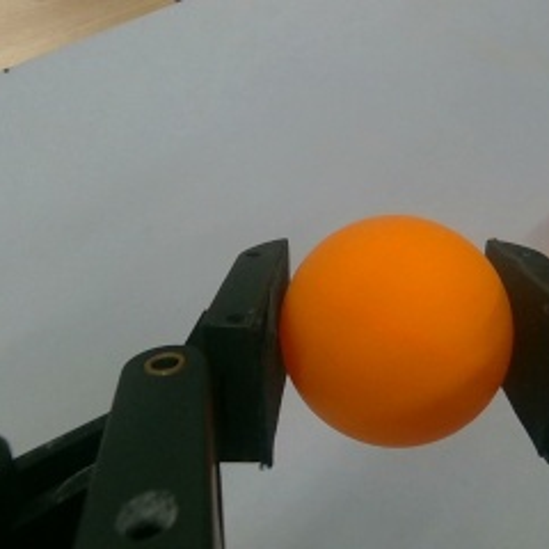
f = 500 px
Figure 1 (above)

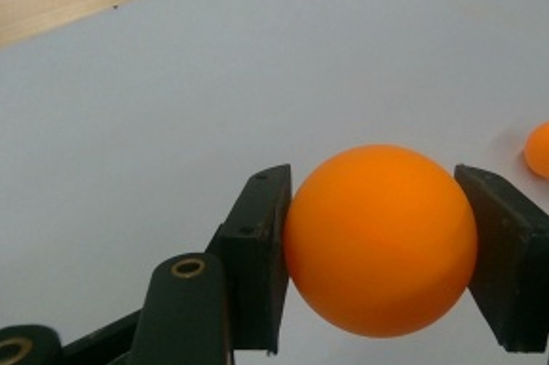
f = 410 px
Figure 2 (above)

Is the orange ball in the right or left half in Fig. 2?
right
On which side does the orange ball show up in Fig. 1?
right
